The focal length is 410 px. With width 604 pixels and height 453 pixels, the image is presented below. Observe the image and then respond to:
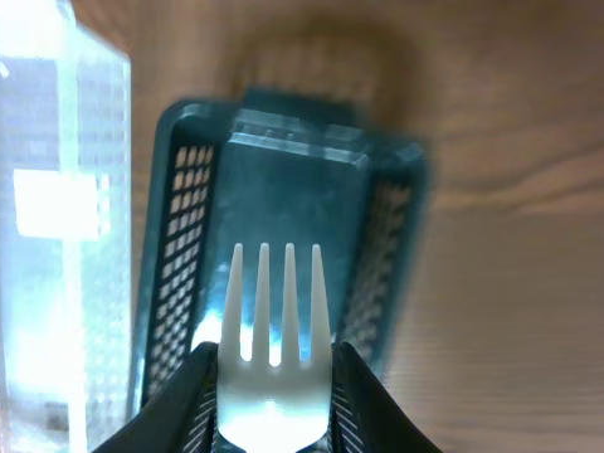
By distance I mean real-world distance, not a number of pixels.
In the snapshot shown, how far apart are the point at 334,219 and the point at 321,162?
0.128 ft

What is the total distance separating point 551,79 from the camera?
0.265m

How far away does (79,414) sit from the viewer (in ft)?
1.024

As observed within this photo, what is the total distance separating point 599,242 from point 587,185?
0.130ft

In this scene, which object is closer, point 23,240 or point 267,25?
point 267,25

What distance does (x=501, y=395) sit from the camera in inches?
12.02

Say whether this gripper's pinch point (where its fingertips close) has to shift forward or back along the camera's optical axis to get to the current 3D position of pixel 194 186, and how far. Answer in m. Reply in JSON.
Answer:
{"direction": "forward", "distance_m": 0.145}

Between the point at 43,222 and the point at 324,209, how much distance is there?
20.2 centimetres

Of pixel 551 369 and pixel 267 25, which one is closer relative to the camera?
pixel 267 25

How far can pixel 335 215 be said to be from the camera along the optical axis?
0.917ft

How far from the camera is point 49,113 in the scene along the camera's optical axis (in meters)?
0.267

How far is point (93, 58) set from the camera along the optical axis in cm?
25.4

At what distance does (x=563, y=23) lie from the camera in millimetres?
259

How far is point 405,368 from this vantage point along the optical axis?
0.992 ft

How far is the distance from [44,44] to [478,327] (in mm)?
345

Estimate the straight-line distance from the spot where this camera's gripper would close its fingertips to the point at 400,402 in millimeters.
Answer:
247

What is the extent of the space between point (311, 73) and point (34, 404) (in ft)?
1.083

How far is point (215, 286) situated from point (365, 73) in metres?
0.175

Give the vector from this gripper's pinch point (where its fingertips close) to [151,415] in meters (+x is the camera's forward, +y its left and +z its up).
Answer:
(-0.031, 0.017, 0.004)

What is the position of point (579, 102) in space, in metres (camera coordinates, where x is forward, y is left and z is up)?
(0.268, -0.174, 0.078)

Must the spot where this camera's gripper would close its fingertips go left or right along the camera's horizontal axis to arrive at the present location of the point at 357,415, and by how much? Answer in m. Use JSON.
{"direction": "right", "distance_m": 0.017}

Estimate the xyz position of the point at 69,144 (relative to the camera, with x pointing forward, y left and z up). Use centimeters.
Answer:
(27.2, 16.2, 5.8)

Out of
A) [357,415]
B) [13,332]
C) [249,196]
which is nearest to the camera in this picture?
[357,415]

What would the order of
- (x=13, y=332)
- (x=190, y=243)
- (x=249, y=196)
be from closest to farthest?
1. (x=190, y=243)
2. (x=249, y=196)
3. (x=13, y=332)

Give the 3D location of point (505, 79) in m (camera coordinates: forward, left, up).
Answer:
(0.265, -0.127, 0.093)

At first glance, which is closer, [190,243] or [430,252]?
[190,243]

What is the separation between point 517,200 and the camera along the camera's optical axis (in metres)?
0.279
